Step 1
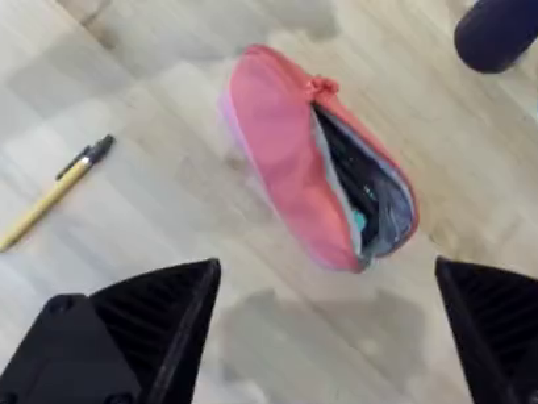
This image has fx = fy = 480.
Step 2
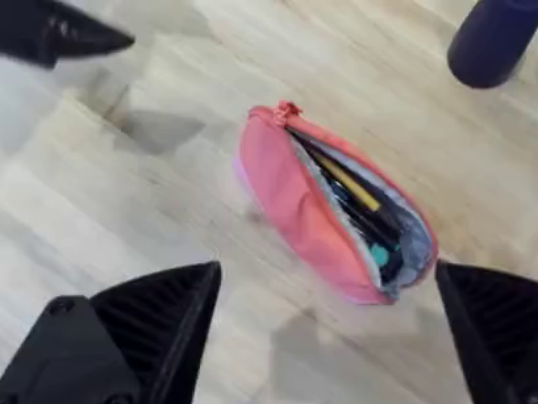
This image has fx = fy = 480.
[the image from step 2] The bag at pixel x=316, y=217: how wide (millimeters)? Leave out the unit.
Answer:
113
